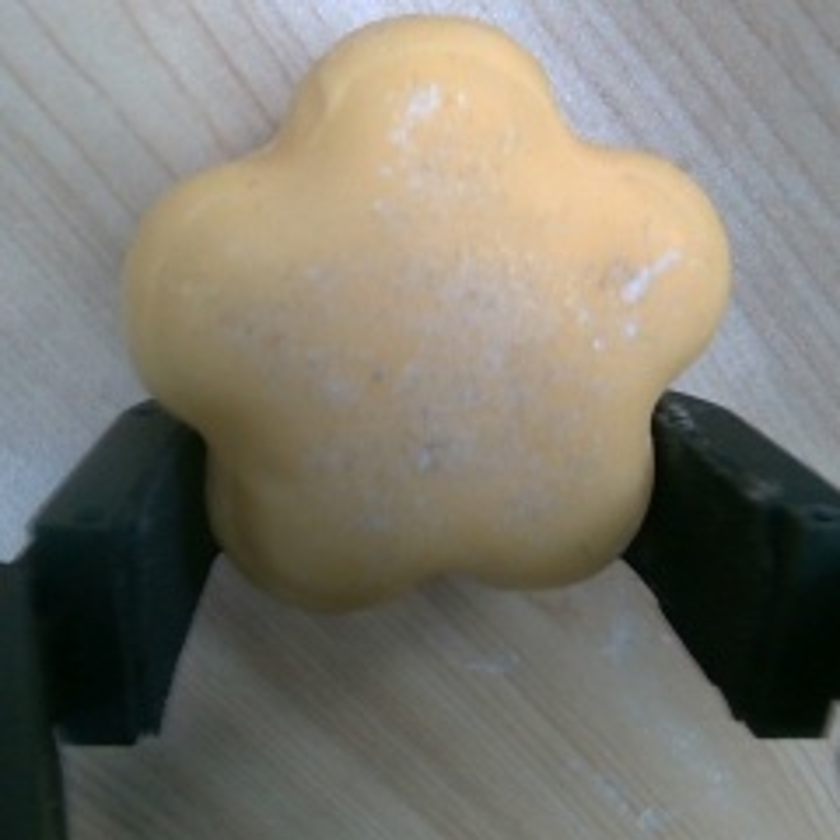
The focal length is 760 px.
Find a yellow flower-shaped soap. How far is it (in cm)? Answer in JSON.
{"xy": [425, 306], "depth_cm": 7.0}
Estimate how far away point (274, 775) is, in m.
0.12
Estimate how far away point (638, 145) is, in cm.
10.4
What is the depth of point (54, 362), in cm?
10.3
